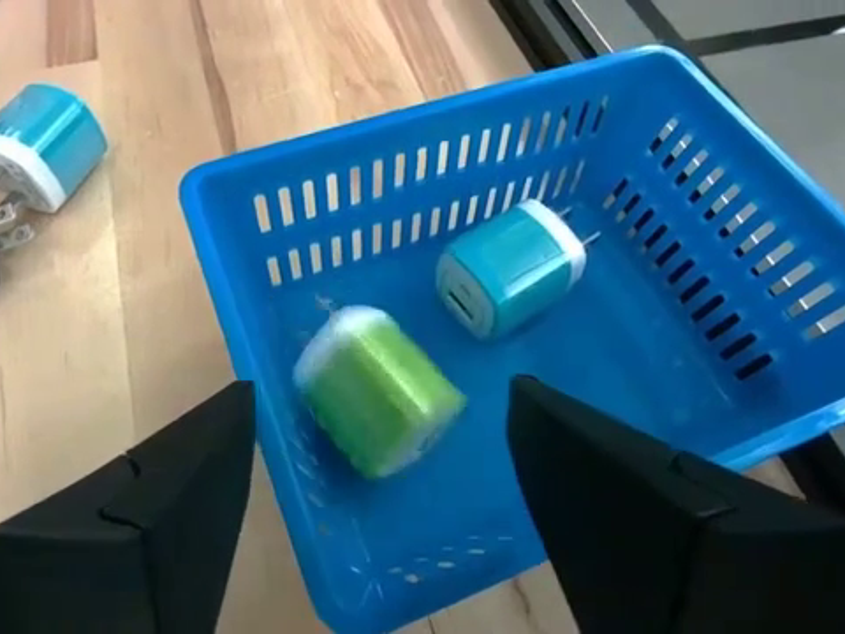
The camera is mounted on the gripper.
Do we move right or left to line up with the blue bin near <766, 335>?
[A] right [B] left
A
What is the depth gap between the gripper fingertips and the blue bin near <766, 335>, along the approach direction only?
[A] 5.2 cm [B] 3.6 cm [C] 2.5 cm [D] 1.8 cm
A
